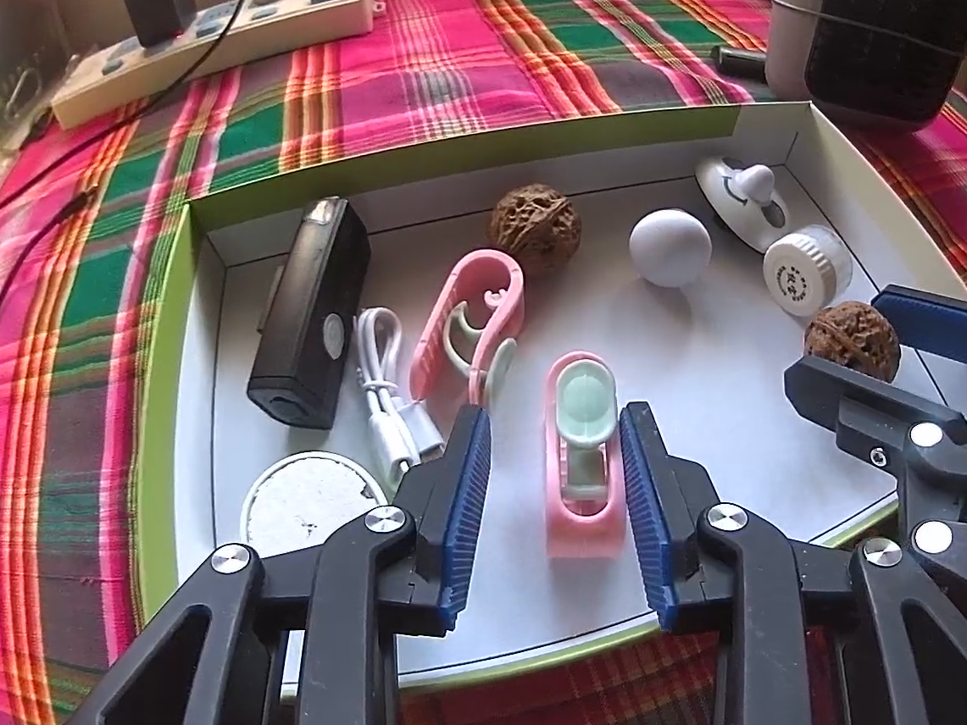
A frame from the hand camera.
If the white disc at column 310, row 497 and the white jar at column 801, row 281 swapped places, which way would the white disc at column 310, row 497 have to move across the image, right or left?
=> right
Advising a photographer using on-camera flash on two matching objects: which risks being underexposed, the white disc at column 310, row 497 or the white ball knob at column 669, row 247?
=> the white ball knob
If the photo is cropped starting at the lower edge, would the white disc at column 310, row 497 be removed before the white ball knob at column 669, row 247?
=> yes
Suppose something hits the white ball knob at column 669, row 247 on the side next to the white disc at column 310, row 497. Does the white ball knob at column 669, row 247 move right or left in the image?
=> right
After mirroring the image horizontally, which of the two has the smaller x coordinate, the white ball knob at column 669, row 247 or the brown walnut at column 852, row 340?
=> the brown walnut
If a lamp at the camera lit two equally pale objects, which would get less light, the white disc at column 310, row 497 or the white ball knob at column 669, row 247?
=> the white ball knob
